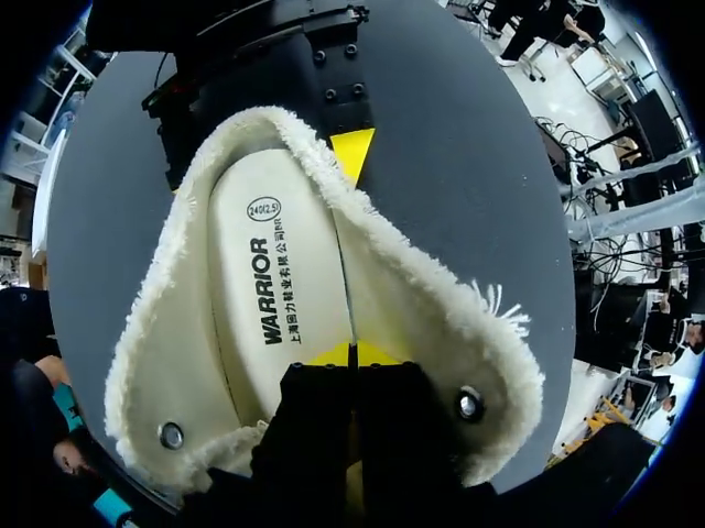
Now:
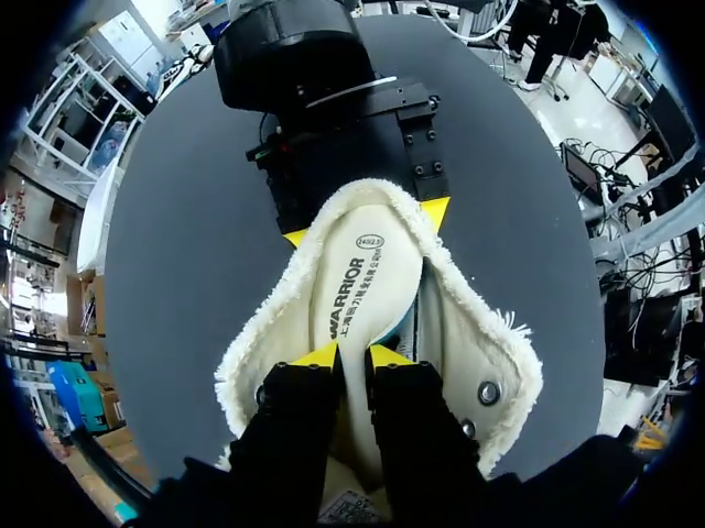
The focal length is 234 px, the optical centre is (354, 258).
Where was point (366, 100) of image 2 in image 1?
[269, 18]
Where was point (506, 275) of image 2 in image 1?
[456, 240]
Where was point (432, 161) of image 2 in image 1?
[350, 83]
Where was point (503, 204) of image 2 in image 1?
[458, 151]
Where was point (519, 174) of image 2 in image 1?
[481, 121]
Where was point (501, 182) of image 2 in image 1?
[457, 126]
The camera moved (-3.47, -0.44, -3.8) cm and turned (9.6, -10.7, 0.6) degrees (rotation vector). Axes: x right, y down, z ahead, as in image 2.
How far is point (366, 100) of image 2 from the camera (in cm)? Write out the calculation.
Same point in image 1: (269, 18)
Lens distortion: too large to triangulate
Depth by eye: about 11.5 cm
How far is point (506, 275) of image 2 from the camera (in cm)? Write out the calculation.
Same point in image 1: (456, 240)
Lens distortion: too large to triangulate
Depth by eye: about 15.9 cm
